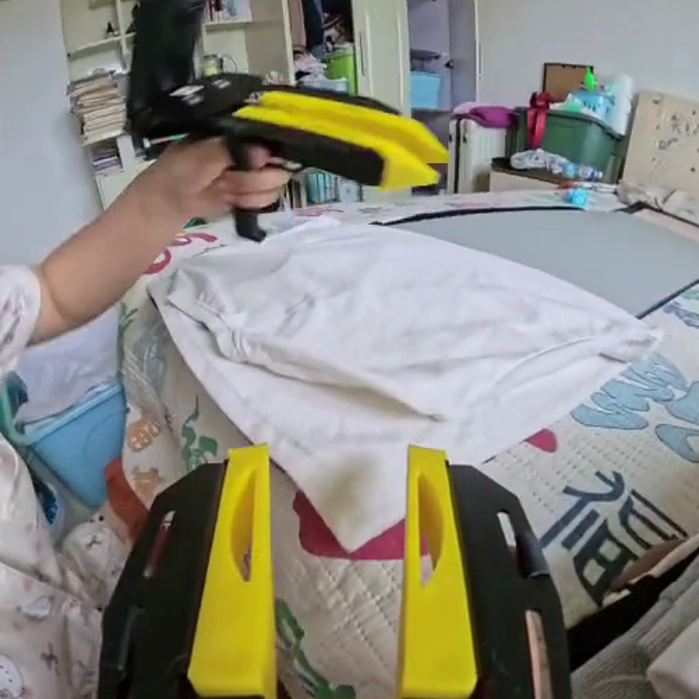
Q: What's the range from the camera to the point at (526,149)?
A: 2.319 m
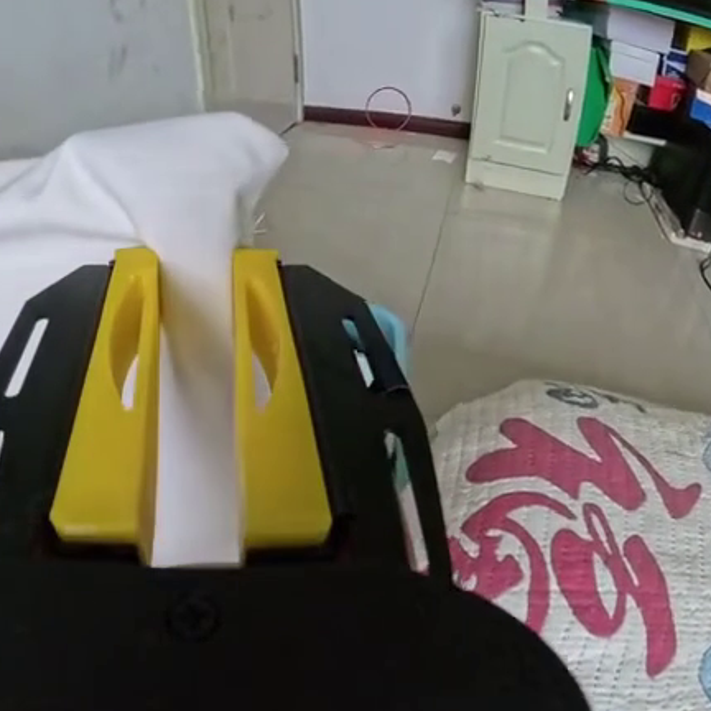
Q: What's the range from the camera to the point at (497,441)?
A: 0.373 m
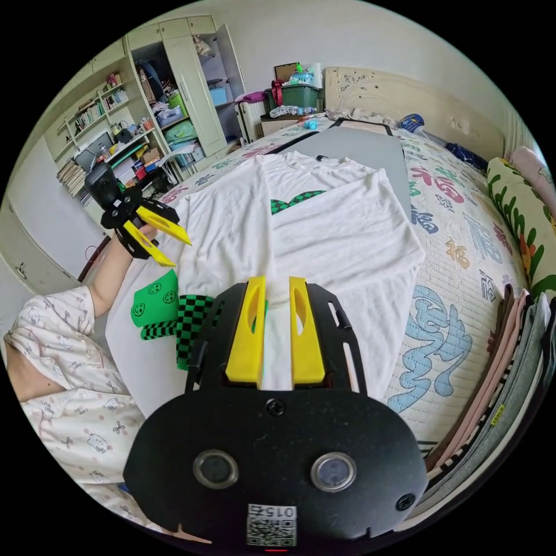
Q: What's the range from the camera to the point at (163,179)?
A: 1.673 m
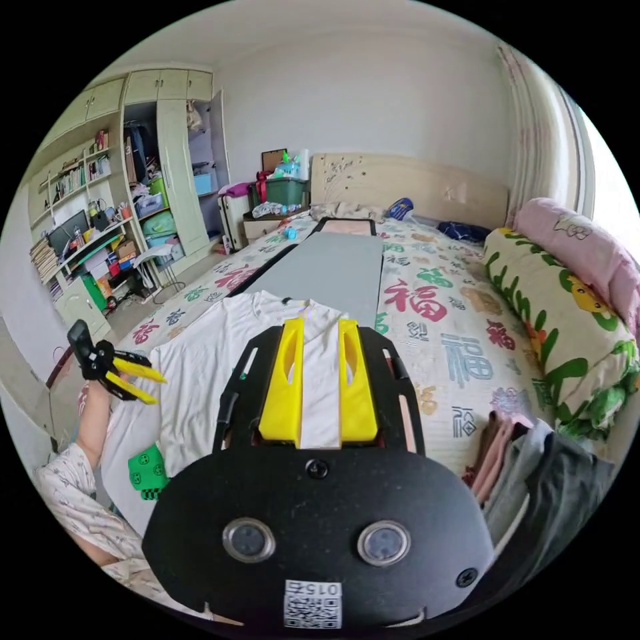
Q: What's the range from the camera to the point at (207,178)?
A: 2.076 m
